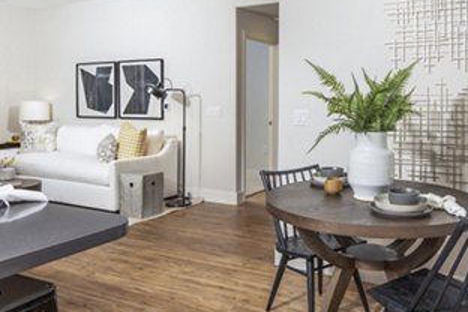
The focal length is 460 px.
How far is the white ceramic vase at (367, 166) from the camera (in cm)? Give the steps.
Edges: (370, 131), (370, 201)
Real size ~ 32.8 cm
Size in pixels = 201 - 131 = 70 px
Distance = focal length * real size / size in pixels = 460 * 32.8 / 70 = 215.5 cm
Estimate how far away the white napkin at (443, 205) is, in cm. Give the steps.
Edges: (420, 195), (466, 214)
Real size ~ 21.2 cm
Size in pixels = sqrt((466 - 420)**2 + (214 - 195)**2) = 50 px
Distance = focal length * real size / size in pixels = 460 * 21.2 / 50 = 195.0 cm
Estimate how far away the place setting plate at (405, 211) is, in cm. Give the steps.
Edges: (370, 203), (432, 211)
Real size ~ 25.4 cm
Size in pixels = sqrt((432 - 370)**2 + (211 - 203)**2) = 63 px
Distance = focal length * real size / size in pixels = 460 * 25.4 / 63 = 185.5 cm
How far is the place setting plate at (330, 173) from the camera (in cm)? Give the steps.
Edges: (310, 178), (347, 176)
Real size ~ 20.2 cm
Size in pixels = sqrt((347 - 310)**2 + (178 - 176)**2) = 37 px
Distance = focal length * real size / size in pixels = 460 * 20.2 / 37 = 251.1 cm
